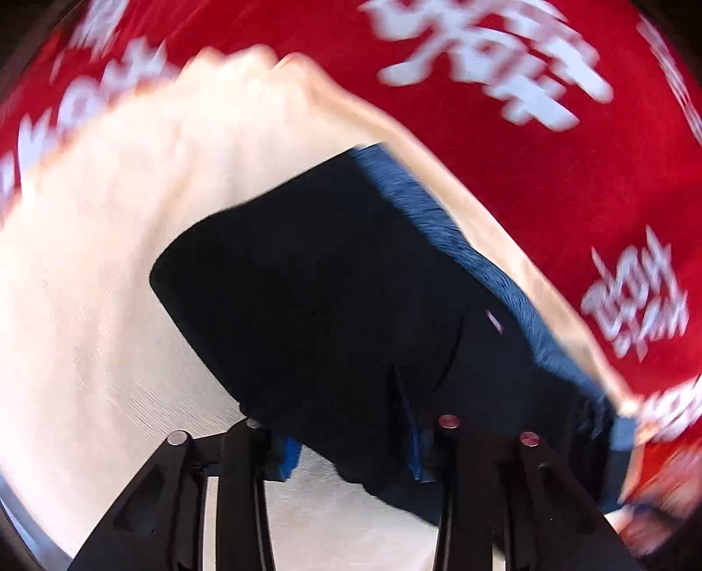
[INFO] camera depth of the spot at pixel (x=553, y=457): 2.0 inches
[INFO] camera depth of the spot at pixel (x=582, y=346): 8.8 inches
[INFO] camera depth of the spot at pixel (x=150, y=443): 4.9 inches
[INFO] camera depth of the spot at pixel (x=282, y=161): 8.4 inches
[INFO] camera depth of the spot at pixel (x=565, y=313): 8.7 inches
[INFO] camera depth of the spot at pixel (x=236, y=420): 6.0 inches
